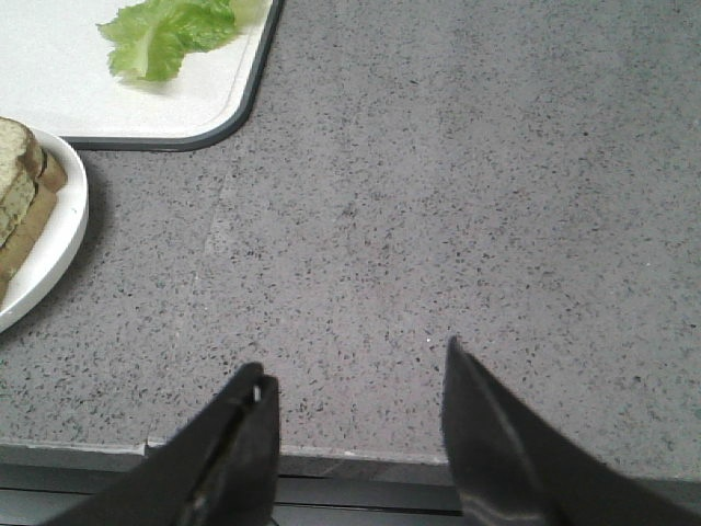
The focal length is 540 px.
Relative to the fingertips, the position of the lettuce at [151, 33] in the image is higher.
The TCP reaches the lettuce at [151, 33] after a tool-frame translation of 154 millimeters left, 80 millimeters up and 344 millimeters forward.
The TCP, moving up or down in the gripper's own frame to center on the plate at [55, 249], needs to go 40 millimeters down.
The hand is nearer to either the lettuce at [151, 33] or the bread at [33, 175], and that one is the bread.
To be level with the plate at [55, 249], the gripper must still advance 199 millimeters.
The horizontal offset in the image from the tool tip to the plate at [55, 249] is 176 millimeters left.
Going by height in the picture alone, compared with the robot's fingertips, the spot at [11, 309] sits higher.
